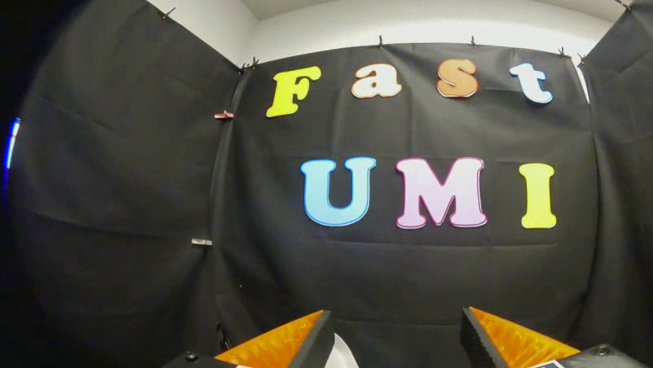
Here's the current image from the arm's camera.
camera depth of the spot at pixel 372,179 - 1076 mm
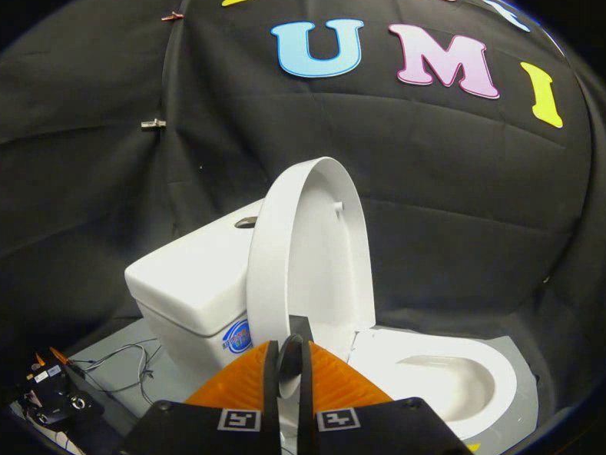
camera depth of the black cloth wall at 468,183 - 646 mm
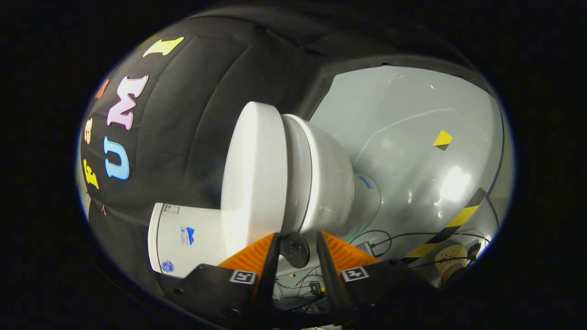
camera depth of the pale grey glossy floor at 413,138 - 294 mm
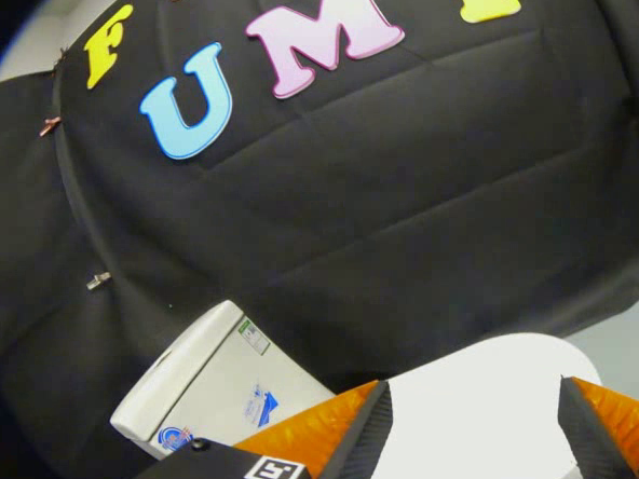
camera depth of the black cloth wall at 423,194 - 794 mm
